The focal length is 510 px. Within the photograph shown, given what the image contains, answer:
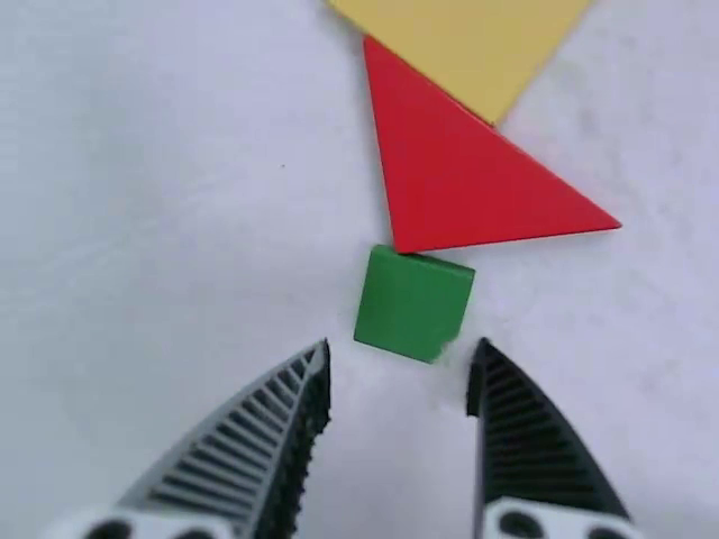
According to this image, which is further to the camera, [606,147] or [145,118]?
[145,118]

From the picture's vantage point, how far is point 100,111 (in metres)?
0.185

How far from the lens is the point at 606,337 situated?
0.163 m

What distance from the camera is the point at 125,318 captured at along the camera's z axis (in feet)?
0.692

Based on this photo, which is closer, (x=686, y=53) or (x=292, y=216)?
(x=686, y=53)

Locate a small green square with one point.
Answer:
(412, 304)

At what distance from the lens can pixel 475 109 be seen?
5.71 inches

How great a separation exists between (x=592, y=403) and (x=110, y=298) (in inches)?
7.28

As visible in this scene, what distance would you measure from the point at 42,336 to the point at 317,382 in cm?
16.2

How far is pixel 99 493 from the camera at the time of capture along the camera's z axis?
24.5 centimetres

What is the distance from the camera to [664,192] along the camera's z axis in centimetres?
14.6

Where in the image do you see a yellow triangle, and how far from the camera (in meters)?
(466,38), 0.140 meters

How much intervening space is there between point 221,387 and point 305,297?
0.057 meters

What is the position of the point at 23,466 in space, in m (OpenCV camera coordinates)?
(-0.159, 0.100, 0.250)

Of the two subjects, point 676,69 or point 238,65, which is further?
point 238,65

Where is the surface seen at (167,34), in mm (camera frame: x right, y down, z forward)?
(-60, -76, 171)

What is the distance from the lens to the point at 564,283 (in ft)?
0.528

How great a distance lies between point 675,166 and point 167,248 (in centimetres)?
17.0

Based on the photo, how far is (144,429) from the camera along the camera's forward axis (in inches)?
8.88

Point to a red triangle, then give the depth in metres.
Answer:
(466, 181), 0.152 metres
